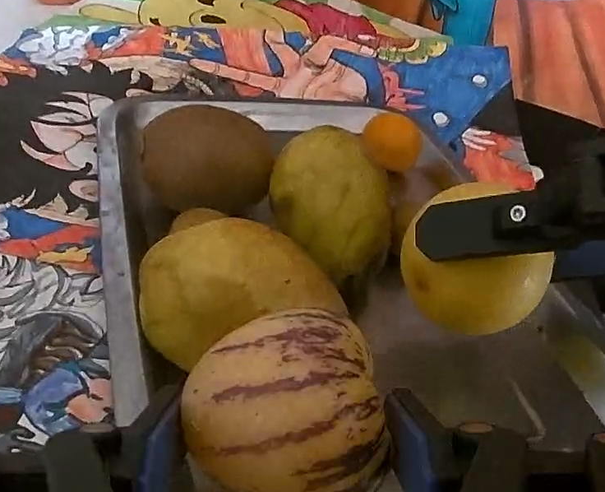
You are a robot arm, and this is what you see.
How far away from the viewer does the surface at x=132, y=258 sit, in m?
0.234
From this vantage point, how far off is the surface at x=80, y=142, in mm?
317
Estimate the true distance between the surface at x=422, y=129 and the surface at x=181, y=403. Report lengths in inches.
11.6
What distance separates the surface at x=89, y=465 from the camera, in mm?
86
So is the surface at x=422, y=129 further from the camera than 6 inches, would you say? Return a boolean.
True
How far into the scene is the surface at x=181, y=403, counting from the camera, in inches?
5.1
